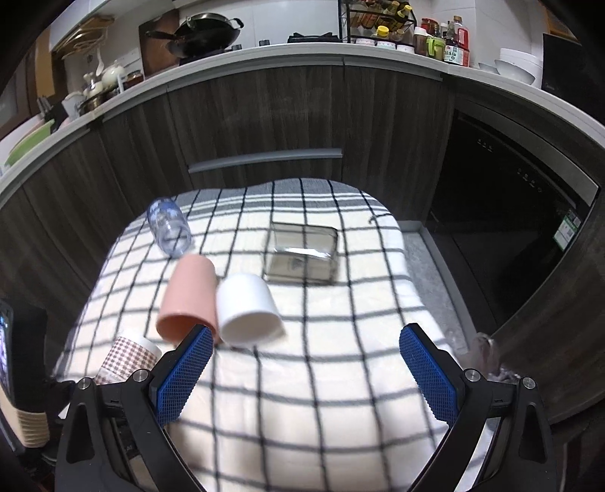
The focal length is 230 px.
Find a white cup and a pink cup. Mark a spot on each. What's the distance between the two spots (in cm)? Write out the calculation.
White cup: pixel (246, 311), depth ≈ 20.7 cm
Pink cup: pixel (190, 296), depth ≈ 21.9 cm
Difference across the image ≈ 6.6 cm
Depth difference = 21.9 − 20.7 = 1.2 cm
Straight-line distance = √(difference across the image² + depth difference²) = √(6.6² + 1.2²) = 6.7 cm
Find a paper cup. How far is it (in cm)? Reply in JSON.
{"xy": [133, 352], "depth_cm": 15.7}
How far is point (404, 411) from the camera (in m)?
0.183
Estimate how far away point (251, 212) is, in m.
0.420
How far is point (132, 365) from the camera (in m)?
0.150
